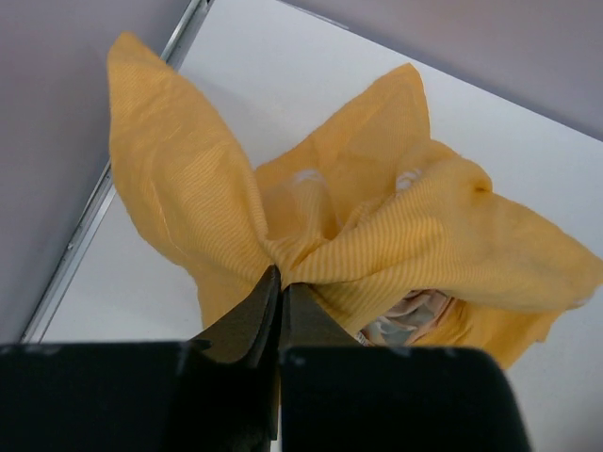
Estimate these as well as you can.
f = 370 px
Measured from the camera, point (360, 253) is 148 millimeters away.
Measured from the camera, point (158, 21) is 461 millimeters away.
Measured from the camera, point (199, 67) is 477 millimeters away.
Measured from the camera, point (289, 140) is 465 millimeters away.
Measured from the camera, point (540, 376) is 442 millimeters away.
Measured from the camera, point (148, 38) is 454 millimeters away.
